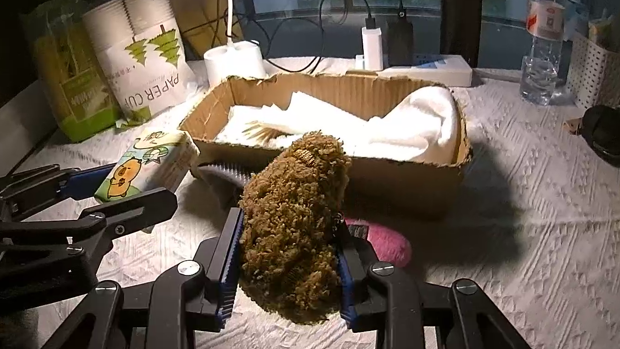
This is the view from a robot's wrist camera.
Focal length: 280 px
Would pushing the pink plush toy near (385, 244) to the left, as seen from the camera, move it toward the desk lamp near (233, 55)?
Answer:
yes
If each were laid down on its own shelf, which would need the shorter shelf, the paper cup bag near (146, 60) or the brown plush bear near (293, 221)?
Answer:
the brown plush bear
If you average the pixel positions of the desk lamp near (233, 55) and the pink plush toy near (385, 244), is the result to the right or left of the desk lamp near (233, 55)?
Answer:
right
